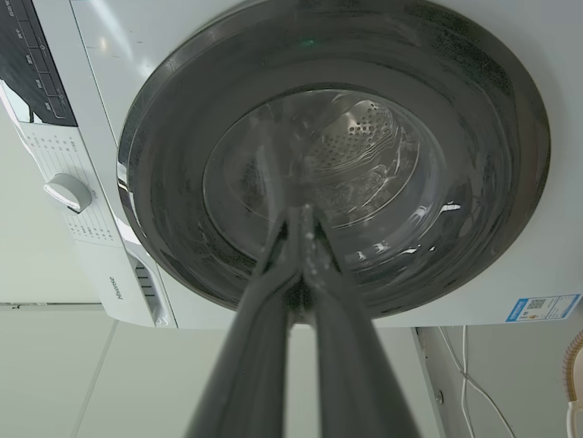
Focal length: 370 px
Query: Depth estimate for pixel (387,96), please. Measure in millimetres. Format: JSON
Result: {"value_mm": 363}
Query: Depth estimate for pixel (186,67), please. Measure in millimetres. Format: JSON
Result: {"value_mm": 318}
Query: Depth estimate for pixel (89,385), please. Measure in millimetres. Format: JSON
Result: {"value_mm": 1253}
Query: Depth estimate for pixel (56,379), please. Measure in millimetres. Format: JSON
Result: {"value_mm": 1272}
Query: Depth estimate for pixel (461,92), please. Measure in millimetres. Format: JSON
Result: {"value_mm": 344}
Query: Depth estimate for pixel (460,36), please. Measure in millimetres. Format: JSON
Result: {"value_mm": 297}
